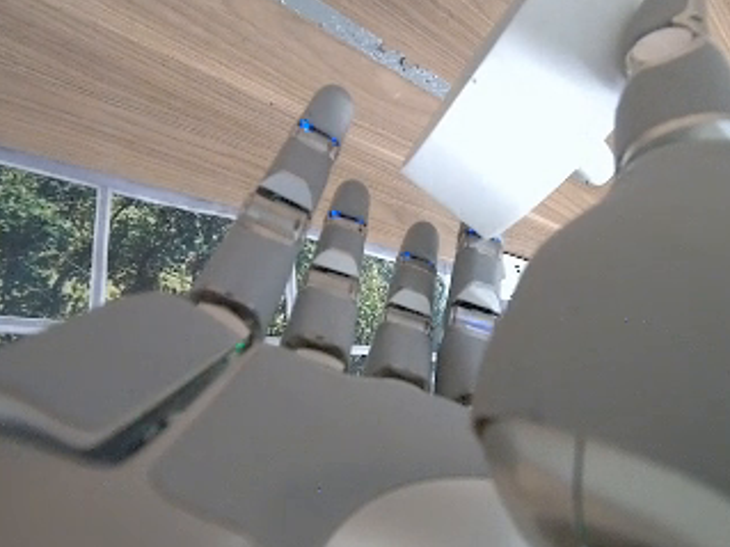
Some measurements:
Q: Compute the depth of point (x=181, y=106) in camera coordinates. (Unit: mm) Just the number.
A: 457
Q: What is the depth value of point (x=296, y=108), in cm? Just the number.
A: 47.4
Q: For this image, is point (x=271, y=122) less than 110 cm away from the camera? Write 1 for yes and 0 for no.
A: 1
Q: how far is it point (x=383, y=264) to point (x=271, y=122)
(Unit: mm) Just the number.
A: 294
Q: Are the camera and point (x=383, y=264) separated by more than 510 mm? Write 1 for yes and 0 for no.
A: 1
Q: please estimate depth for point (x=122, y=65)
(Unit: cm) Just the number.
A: 41.4
